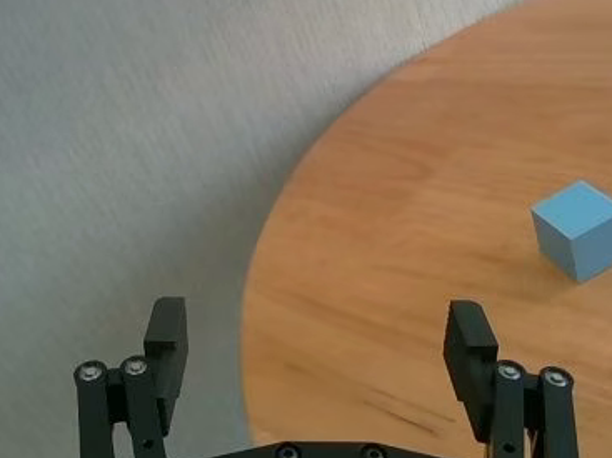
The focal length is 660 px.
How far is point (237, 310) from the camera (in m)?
0.60
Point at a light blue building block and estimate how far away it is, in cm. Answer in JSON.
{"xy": [581, 229], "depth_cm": 29.8}
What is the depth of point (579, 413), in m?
0.26
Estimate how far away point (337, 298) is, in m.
0.36
